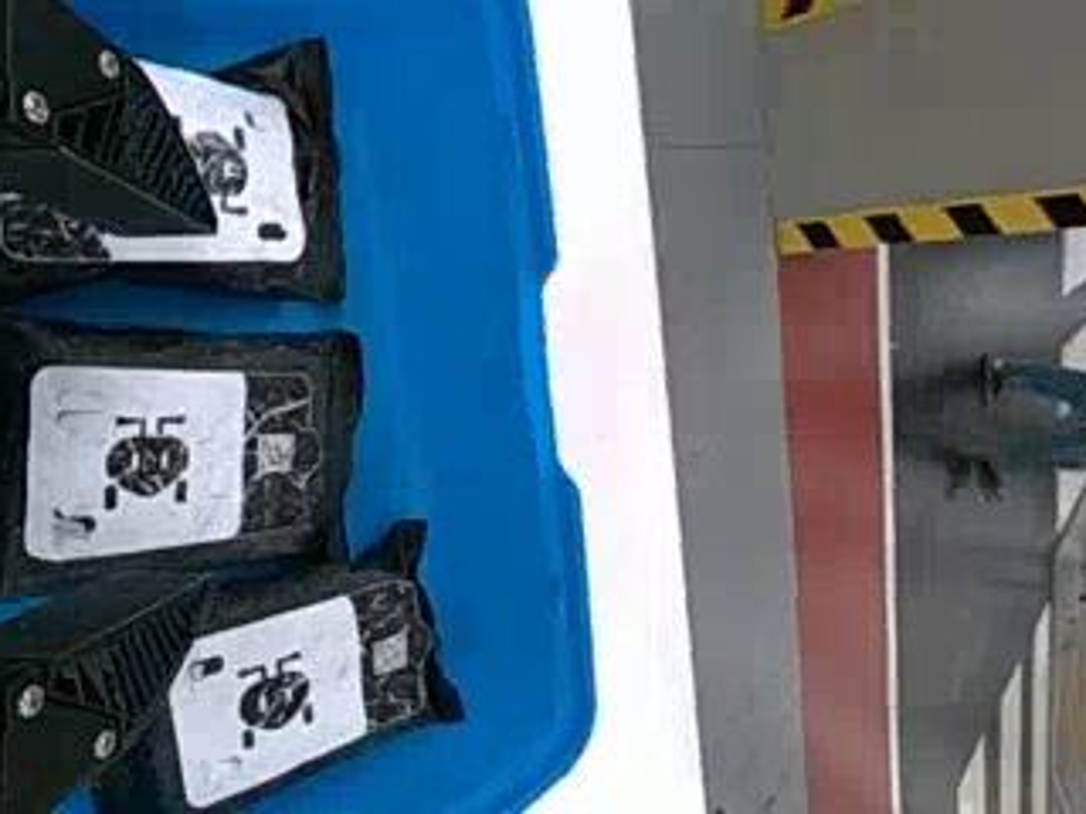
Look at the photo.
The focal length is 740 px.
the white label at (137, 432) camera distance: 9 inches
